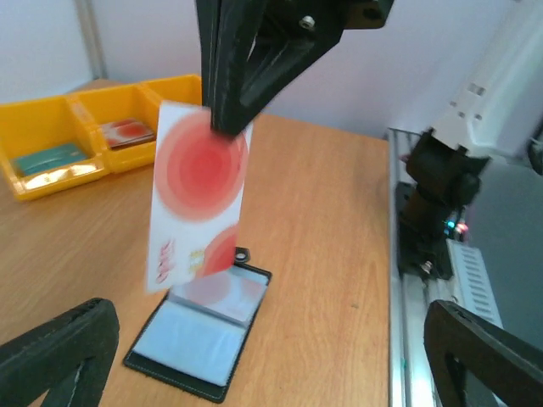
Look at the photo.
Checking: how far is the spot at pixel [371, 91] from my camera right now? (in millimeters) 702
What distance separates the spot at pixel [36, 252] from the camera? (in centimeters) 40.4
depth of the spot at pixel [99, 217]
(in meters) 0.458
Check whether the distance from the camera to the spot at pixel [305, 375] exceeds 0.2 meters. yes
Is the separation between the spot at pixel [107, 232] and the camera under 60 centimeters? yes
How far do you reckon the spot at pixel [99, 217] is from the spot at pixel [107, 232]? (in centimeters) 3.4
